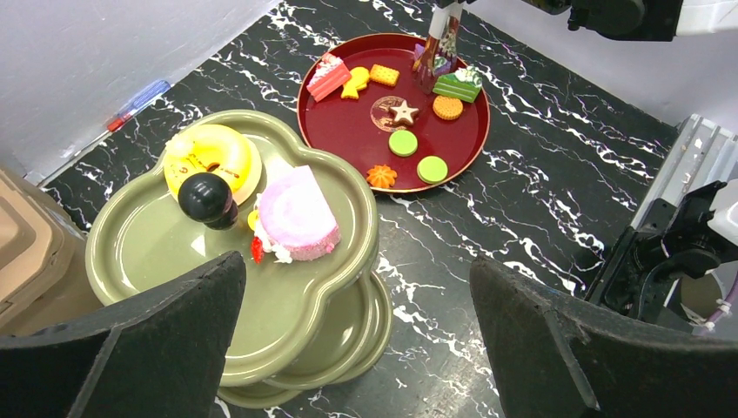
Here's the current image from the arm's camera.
(1) From the camera's view, which side of the gripper is the black knob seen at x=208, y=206 not on, right or left?
Options: left | right
Solution: right
(2) Turning the picture 90 degrees anticlockwise into portrait, which half would hold the black knob, the top or bottom?
Options: bottom | top
Solution: bottom
